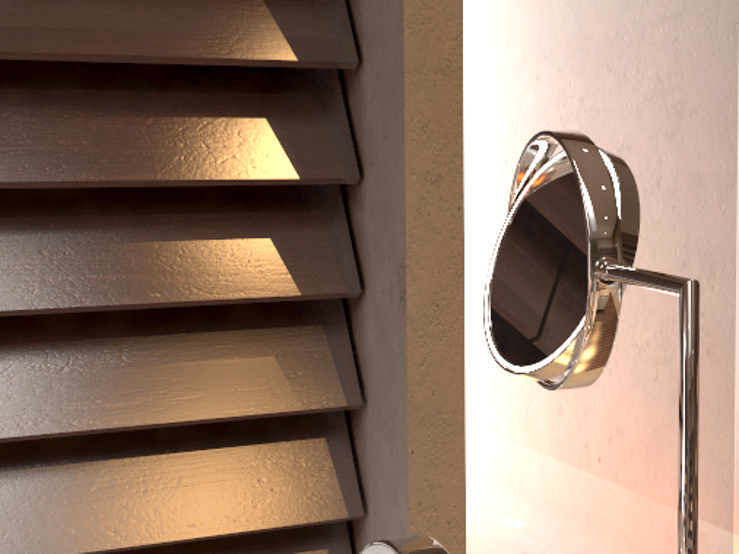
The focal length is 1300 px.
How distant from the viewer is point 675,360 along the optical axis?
284 cm

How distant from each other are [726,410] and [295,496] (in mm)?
1179

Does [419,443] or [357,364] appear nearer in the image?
[419,443]

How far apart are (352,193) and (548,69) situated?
2.19ft

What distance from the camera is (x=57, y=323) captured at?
6.84 ft

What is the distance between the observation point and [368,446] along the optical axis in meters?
2.20

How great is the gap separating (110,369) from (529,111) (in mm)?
1053

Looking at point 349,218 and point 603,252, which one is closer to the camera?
point 603,252

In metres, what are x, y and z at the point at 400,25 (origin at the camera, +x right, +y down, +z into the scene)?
(0.05, -0.39, 1.99)

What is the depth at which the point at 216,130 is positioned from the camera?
2106 millimetres

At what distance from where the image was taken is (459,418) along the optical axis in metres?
2.06

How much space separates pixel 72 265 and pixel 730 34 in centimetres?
158

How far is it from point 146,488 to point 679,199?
1.35 meters

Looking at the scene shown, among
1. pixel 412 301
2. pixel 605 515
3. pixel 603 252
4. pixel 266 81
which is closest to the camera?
pixel 603 252

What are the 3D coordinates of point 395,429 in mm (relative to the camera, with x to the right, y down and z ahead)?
(42, 243, 2081)

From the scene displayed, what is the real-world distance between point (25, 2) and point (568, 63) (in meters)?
1.16

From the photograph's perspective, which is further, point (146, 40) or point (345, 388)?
point (345, 388)

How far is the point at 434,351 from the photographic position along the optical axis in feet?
6.69

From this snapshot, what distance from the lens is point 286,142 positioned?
7.01ft

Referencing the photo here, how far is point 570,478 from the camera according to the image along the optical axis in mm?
2761

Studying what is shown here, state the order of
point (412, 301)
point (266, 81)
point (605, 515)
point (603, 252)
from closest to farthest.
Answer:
point (603, 252) < point (412, 301) < point (266, 81) < point (605, 515)

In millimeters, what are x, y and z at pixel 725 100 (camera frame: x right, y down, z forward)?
(793, -395, 2832)

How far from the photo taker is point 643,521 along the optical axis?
9.31 ft
